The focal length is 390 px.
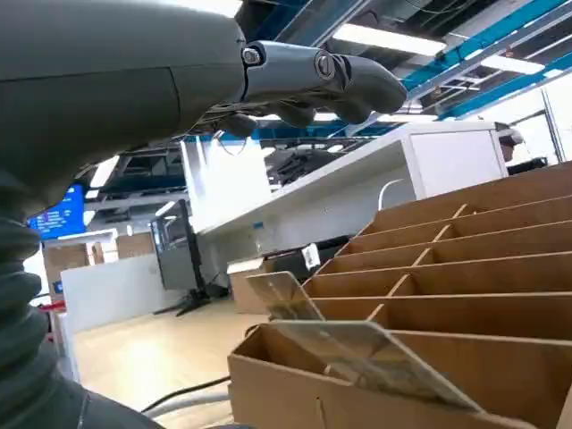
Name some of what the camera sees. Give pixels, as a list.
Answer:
- wooden rack (492, 294)

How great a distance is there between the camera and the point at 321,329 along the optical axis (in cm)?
11.6

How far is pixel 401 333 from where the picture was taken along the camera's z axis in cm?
15.8

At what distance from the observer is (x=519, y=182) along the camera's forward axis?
0.715 feet

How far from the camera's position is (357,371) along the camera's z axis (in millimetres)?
134

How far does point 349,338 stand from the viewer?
11.0 cm
